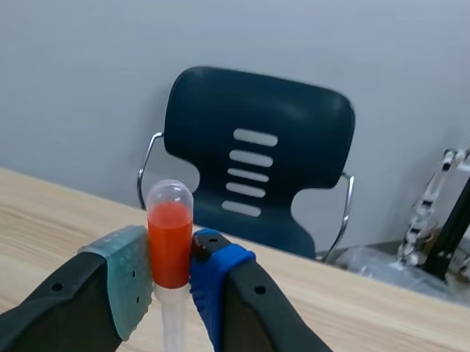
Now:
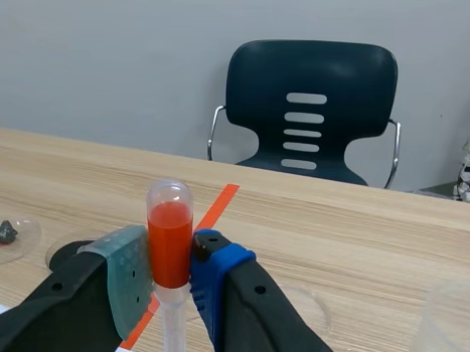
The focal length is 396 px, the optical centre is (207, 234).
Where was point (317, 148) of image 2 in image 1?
[263, 193]
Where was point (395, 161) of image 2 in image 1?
[345, 219]
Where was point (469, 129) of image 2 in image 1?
[417, 190]
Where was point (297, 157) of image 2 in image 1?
[240, 200]
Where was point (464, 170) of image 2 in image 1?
[410, 231]
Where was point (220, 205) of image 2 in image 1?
hidden
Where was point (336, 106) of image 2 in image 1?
[287, 150]
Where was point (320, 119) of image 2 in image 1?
[268, 162]
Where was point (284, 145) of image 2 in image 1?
[227, 185]
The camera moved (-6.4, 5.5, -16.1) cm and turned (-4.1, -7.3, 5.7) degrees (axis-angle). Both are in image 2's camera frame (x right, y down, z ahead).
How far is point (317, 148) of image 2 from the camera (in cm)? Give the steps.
Same point in image 1: (263, 193)
Lens distortion: small
Without the rotation = (263, 193) rotated by (4.1, 7.3, -5.7) degrees = (311, 154)
Shift in x = 311 − 317 = -6 px, too small to triangulate
Depth ≈ 119.7 cm
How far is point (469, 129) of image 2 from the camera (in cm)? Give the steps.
Same point in image 1: (417, 190)
Lens distortion: too large to triangulate
Depth ≈ 159.6 cm
